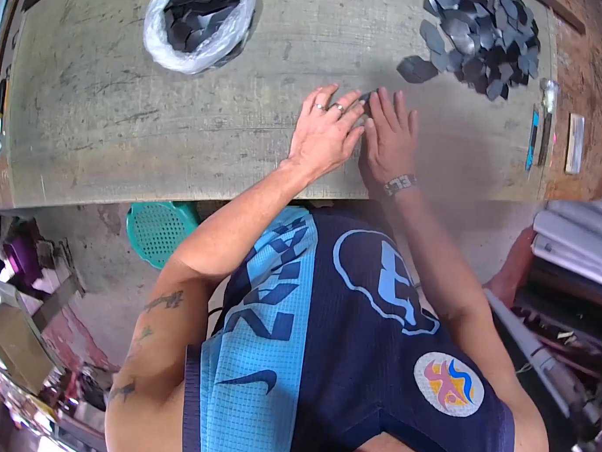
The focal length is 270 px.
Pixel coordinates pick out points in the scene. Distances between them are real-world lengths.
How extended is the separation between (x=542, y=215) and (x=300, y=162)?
1977 millimetres

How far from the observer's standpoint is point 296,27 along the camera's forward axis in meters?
0.356

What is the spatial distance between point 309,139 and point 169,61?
26.6 cm

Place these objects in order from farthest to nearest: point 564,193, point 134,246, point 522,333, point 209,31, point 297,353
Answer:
point 522,333 > point 134,246 > point 564,193 > point 209,31 > point 297,353

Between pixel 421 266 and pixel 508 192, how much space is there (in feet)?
1.095

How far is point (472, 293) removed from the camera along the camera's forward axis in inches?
11.86

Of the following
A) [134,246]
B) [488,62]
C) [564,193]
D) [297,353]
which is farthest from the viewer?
[134,246]

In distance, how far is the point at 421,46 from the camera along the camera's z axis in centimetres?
37.0

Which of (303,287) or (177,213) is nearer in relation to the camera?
(303,287)

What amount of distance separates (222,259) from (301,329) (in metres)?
0.173

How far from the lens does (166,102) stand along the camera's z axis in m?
0.390

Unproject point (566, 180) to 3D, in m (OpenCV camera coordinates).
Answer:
(0.793, -0.124, 0.502)

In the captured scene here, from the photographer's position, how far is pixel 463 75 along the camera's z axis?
38.4cm

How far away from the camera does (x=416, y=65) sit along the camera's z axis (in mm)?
386

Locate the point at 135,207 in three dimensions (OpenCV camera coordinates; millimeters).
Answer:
(-533, -47, 744)

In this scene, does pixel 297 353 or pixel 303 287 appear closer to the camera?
pixel 297 353

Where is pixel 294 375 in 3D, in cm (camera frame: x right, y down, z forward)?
(-0.8, 10.7, 17.2)

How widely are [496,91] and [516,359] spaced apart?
132.7 cm

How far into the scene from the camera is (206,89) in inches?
15.40

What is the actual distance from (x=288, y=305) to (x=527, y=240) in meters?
2.100

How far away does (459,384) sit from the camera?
0.170 m

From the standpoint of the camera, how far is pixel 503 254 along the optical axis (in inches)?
59.46
